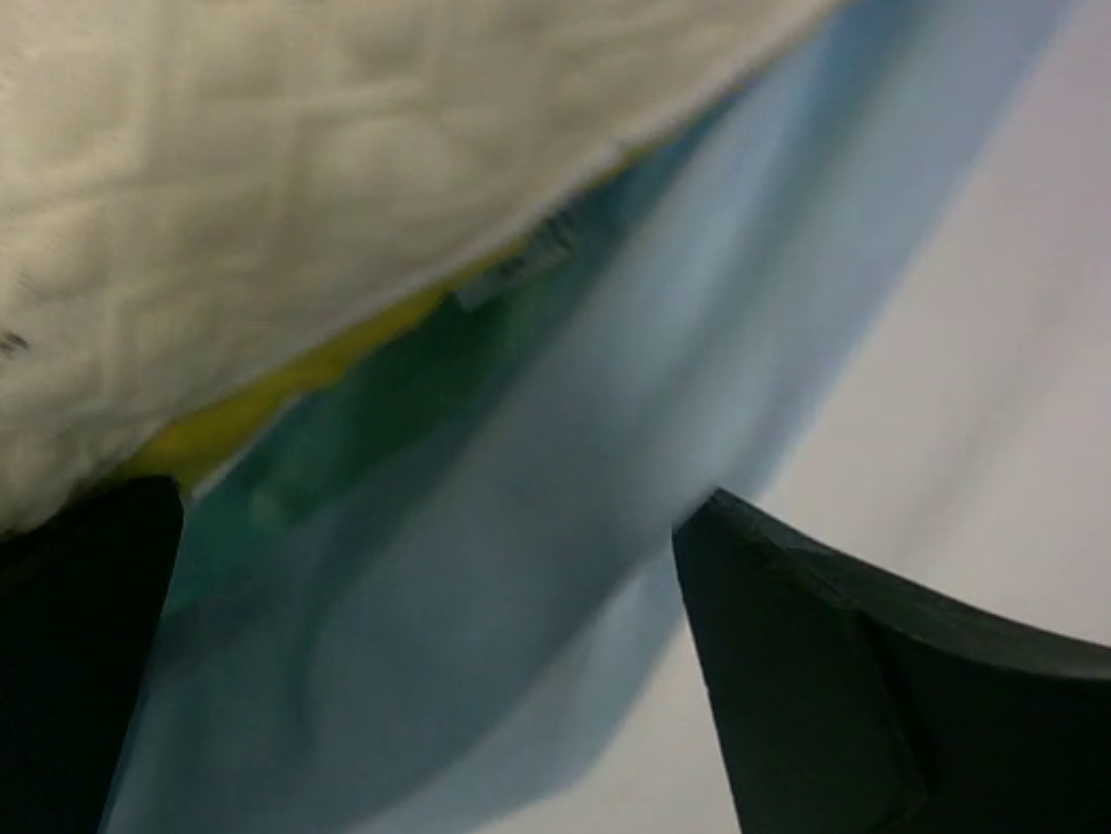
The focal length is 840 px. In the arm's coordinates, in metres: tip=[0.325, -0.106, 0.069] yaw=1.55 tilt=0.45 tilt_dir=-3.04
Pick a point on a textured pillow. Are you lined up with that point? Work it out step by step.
Textured pillow: pixel (146, 135)
Spot straight below the gripper: (428, 455)
Error right in the picture ≈ -0.019 m
Error up in the picture ≈ 0.068 m
Picture right, in the arm's axes = (cos(yaw), sin(yaw)) = (cos(1.55), sin(1.55)) = (0.021, 1.000)
Picture up, in the arm's axes = (-sin(yaw), cos(yaw)) = (-1.000, 0.021)
Move = error right × picture right + error up × picture up = -0.019 × (0.021, 1.000) + 0.068 × (-1.000, 0.021) = (-0.068, -0.018) m
Goal = tip + move = (0.325, -0.106) + (-0.068, -0.018) = (0.257, -0.124) m
Distance to move = √((-0.068)² + (-0.018)²) = 0.070 m
Lined up (within 0.02 m)? 0.070 ≥ 0.02, so no
